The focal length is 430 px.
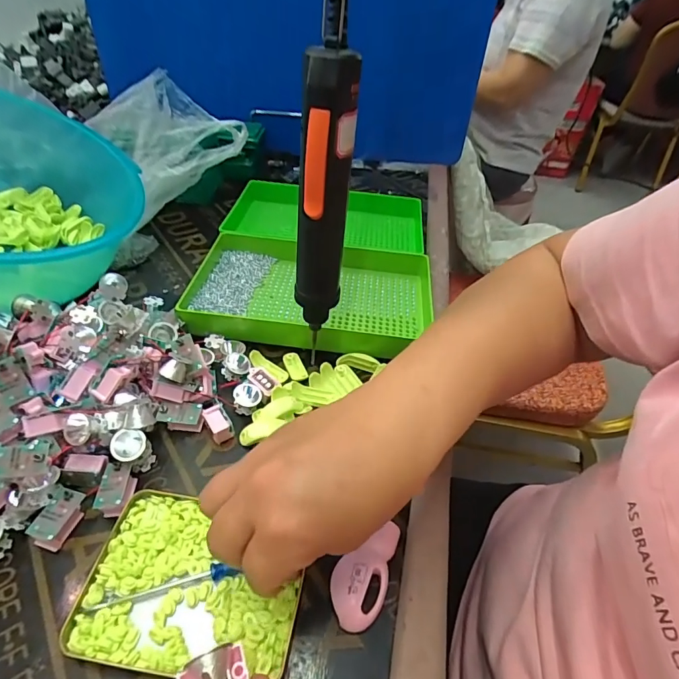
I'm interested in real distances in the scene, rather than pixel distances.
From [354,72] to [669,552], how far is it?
0.925 ft

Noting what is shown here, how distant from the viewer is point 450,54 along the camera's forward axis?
1.864 feet

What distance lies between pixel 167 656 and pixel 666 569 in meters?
0.258

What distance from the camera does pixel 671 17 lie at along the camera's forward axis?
1919 millimetres

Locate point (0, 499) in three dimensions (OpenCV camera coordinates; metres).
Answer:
(-0.220, 0.104, 0.281)

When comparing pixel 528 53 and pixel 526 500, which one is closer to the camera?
pixel 526 500

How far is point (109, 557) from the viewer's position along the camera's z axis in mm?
272

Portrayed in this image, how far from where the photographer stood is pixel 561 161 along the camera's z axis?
7.996ft

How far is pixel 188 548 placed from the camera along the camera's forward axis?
11.18 inches

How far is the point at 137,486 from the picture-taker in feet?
1.038

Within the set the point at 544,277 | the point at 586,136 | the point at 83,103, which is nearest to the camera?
the point at 544,277

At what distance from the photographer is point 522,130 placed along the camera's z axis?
1.154 metres

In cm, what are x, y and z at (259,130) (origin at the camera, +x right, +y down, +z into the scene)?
(-13.5, -35.3, 72.8)

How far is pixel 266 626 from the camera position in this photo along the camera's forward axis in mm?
255

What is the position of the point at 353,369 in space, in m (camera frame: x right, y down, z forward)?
(0.014, 0.029, 0.416)

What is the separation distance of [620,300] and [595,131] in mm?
2617

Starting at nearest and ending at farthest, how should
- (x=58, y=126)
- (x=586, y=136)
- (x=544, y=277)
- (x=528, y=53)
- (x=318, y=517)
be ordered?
(x=318, y=517) < (x=544, y=277) < (x=58, y=126) < (x=528, y=53) < (x=586, y=136)

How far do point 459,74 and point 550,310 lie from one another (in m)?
0.516

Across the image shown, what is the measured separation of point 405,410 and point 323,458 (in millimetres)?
51

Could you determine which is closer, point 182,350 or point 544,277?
point 544,277

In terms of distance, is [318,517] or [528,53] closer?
[318,517]

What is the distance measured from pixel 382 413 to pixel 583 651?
183 millimetres

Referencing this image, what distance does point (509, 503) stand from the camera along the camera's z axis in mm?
441
